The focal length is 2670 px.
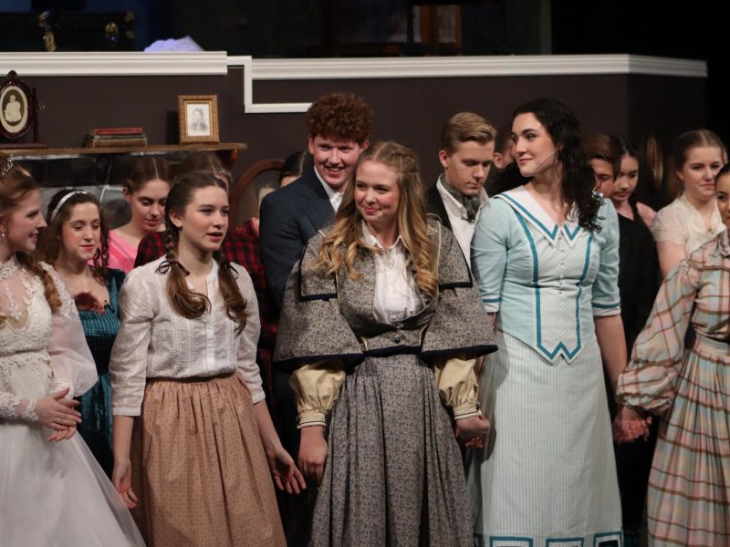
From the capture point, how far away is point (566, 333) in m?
8.36

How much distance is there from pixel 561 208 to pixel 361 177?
88cm

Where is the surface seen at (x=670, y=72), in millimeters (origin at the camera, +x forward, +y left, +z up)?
(16136, -1848, 1218)

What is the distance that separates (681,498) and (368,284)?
1420mm

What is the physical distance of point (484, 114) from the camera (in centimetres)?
1538

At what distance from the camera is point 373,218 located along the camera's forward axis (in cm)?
785

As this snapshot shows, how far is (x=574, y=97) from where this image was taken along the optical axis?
15567 mm

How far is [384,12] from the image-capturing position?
55.0ft

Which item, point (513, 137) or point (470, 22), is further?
point (470, 22)

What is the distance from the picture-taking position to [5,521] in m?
7.19

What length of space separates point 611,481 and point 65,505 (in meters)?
2.02

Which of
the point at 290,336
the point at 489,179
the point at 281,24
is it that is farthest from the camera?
the point at 281,24

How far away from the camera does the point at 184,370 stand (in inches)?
307

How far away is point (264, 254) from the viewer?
8727 mm

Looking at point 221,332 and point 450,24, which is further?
point 450,24

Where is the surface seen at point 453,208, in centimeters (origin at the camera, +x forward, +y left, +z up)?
(1012, -33, 25)

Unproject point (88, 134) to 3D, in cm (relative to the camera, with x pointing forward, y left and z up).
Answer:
(1337, 139, 70)

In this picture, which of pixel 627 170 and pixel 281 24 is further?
pixel 281 24

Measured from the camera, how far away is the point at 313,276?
7832 mm

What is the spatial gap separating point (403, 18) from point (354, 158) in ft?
25.4

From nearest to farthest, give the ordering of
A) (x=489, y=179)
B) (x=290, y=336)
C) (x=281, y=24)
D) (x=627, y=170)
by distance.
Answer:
(x=290, y=336) < (x=627, y=170) < (x=489, y=179) < (x=281, y=24)

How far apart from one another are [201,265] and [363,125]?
132 centimetres

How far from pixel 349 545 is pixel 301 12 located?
991cm
